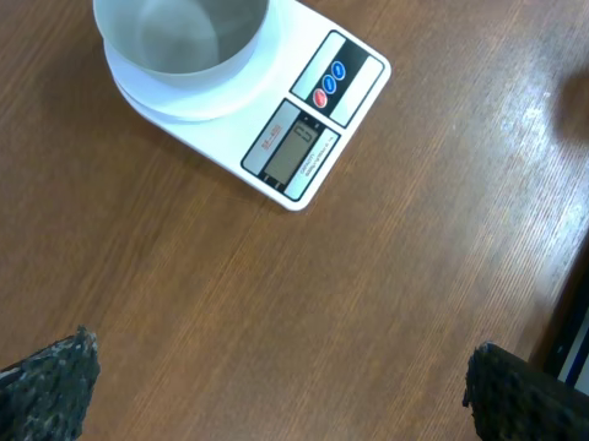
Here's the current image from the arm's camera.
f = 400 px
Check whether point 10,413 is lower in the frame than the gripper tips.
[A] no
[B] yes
[B]
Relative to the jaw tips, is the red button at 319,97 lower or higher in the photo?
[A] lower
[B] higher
[B]
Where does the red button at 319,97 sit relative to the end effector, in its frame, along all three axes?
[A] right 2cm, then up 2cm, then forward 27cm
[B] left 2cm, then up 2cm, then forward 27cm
[A]
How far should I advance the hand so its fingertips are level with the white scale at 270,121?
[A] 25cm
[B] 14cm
[A]
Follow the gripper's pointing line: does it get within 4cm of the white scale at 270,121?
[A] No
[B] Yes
[B]
